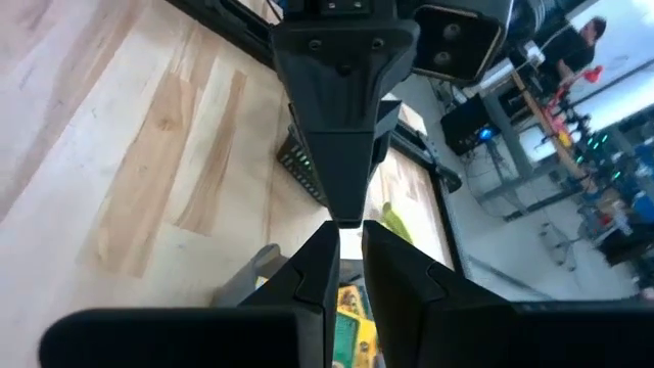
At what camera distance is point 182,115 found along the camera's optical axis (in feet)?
1.094

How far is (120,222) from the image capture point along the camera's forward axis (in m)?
0.246

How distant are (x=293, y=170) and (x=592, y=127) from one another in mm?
4347

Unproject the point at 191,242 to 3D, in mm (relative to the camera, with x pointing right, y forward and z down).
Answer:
(-111, 275, 50)

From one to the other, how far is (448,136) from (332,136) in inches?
147.69

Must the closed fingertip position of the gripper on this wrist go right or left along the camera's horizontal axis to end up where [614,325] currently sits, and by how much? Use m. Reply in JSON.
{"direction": "right", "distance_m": 0.020}

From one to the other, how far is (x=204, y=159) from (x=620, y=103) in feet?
15.575

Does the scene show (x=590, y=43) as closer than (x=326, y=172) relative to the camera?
No

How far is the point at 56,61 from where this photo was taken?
0.899 feet

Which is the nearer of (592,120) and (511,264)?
(511,264)

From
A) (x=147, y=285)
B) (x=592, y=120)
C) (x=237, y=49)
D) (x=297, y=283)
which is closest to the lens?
(x=297, y=283)

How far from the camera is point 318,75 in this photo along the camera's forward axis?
13.5cm

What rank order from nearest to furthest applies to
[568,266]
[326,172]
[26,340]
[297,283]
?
[297,283] → [326,172] → [26,340] → [568,266]

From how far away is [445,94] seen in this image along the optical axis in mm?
4094

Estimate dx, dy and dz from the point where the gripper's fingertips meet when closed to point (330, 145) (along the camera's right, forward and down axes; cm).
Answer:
(-0.9, 1.8, -3.2)

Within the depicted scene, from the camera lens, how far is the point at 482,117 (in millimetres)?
3380

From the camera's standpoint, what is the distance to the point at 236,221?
0.315 metres

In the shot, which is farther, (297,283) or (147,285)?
(147,285)

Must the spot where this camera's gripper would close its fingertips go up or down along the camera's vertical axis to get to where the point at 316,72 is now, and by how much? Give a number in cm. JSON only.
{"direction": "up", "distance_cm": 6.3}

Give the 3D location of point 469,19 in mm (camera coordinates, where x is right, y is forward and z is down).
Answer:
(69, 159, -78)

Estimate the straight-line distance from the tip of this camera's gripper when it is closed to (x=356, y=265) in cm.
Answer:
22.6

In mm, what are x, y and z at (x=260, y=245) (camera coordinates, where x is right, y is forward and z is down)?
(-62, 319, 61)

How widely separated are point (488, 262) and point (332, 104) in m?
3.017

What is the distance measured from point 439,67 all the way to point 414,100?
3590 millimetres

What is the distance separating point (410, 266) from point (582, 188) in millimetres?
3856

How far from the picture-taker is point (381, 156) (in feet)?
0.752

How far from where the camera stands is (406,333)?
0.243 feet
